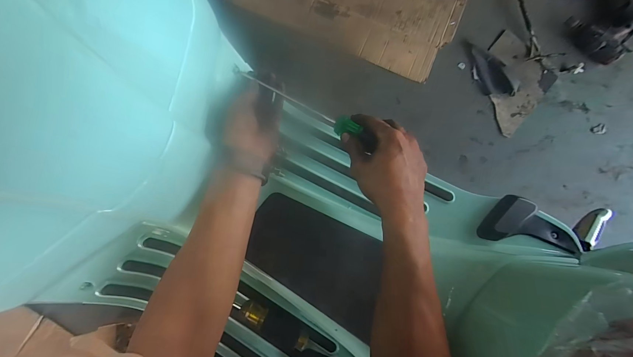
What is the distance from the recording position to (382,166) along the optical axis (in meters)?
0.312

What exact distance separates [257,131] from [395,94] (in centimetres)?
73.2

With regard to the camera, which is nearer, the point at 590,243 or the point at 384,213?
the point at 384,213

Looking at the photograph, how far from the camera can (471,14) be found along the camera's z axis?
112.9cm

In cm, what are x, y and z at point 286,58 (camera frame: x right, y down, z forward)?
(-9.8, -38.9, 87.8)

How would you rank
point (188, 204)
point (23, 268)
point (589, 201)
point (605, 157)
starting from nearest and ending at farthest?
point (23, 268)
point (188, 204)
point (589, 201)
point (605, 157)

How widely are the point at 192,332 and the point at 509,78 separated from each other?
114.9 centimetres

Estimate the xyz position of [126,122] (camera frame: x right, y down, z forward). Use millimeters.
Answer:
(-172, -50, 244)

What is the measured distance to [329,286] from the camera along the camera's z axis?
1.186ft

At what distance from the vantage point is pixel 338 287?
14.24 inches

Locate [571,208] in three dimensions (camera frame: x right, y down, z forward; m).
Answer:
(0.837, 0.100, 0.885)

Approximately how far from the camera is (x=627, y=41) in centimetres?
100.9

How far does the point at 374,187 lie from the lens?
31.5 centimetres

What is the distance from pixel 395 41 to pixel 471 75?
0.954ft

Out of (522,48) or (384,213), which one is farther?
(522,48)

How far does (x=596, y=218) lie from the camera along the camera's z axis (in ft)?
1.650

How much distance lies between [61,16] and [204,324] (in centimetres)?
28.5

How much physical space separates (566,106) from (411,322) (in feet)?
3.649

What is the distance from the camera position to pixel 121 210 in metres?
0.285

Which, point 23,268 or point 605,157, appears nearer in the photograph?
point 23,268

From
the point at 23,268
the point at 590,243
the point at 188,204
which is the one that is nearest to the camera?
the point at 23,268

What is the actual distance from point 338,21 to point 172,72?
2.687 ft

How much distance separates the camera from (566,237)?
0.428m
